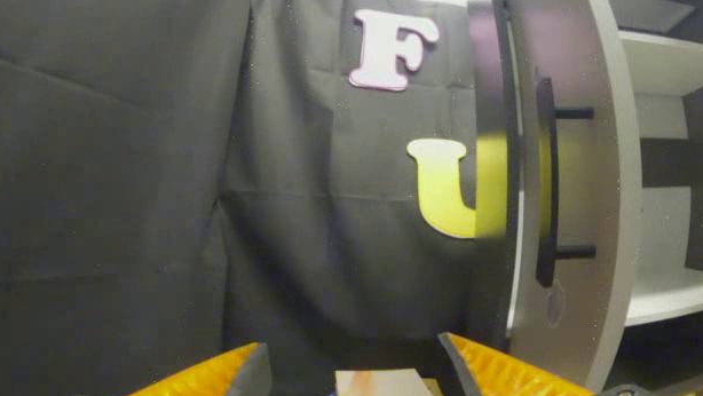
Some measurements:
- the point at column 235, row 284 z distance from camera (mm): 892
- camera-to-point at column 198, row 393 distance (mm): 101
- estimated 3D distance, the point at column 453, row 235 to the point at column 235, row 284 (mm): 577
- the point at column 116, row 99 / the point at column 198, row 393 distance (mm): 697
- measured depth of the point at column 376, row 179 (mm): 974
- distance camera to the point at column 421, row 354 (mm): 884
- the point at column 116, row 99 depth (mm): 586
